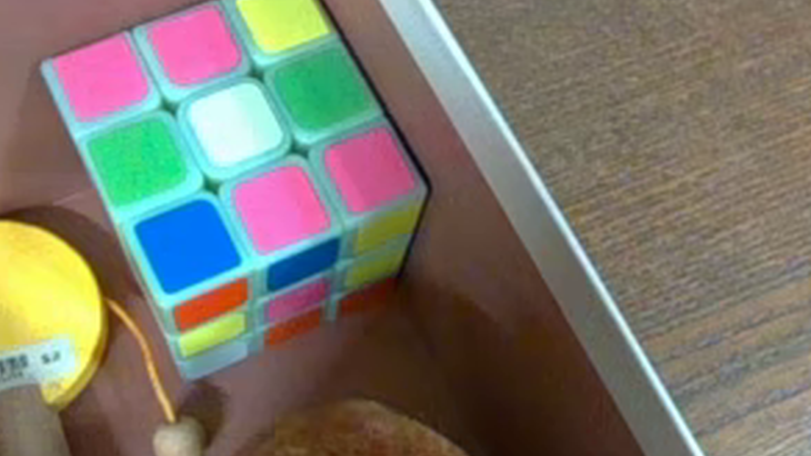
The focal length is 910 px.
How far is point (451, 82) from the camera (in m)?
0.15
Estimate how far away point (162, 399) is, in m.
0.21
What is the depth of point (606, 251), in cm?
24.0
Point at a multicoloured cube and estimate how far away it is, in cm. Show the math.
Pixel: (237, 143)
Opposite edges: (115, 227), (378, 107)
Span in pixels = sqrt((378 - 115)**2 + (227 - 107)**2) = 289 px
Real span ~ 5.5 cm
Distance = focal length * real span / span in pixels = 910 * 5.5 / 289 = 17.3 cm
